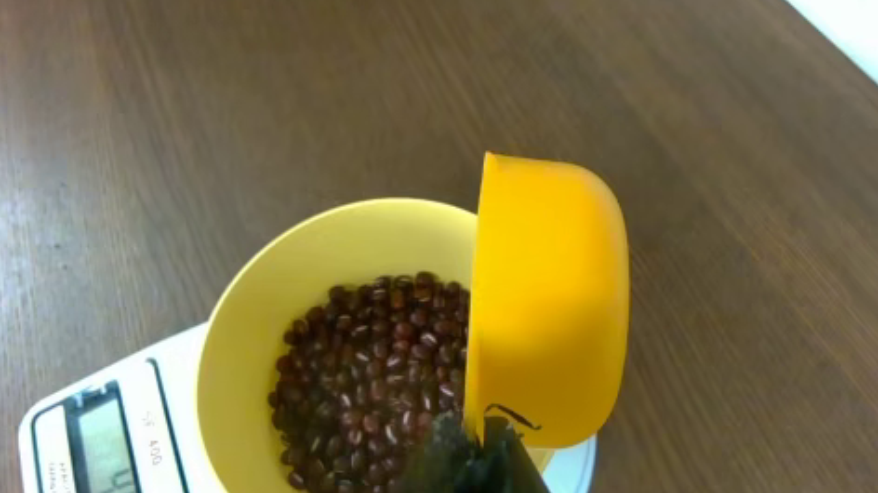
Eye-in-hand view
sensor-to-bright yellow scoop near <547, 345> distance: 107mm.
object length the bright yellow scoop near <547, 345>: 58mm.
lens-to-bowl near <374, 237> distance: 232mm.
